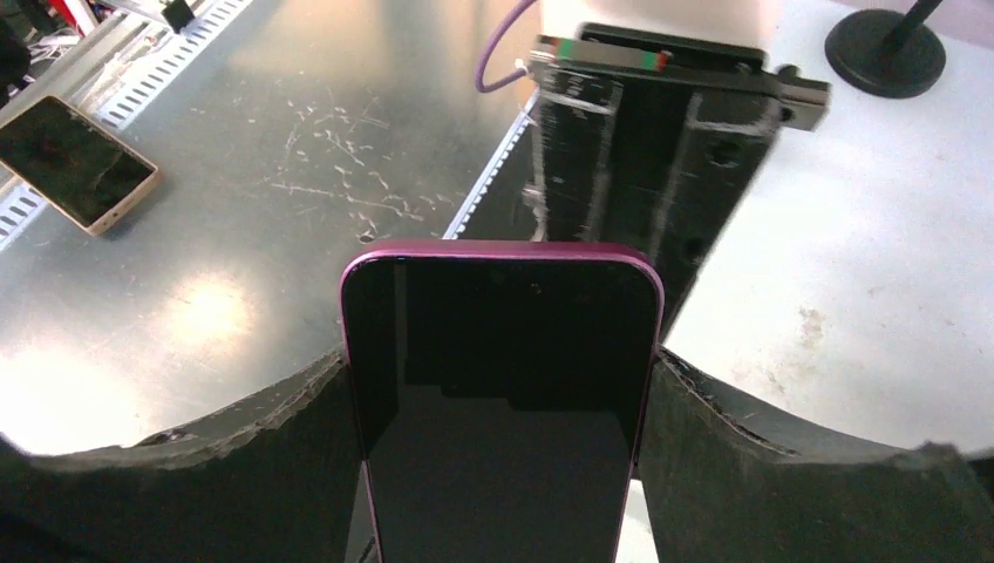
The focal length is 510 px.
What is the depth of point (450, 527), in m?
0.14
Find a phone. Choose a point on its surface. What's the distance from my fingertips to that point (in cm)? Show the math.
Where the fingertips would meet: at (498, 343), depth: about 14.9 cm
Phone: at (67, 157), depth: about 45.4 cm
Forward = object depth - fingertip depth = 45.4 - 14.9 = 30.5 cm
Right of the fingertips: about -39.5 cm
Down from the fingertips: about -13.1 cm
Distance = sqrt(forward^2 + right^2 + down^2) = sqrt(30.5^2 + (-39.5)^2 + (-13.1)^2) = 51.6 cm
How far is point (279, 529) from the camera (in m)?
0.08
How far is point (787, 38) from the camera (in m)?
0.54
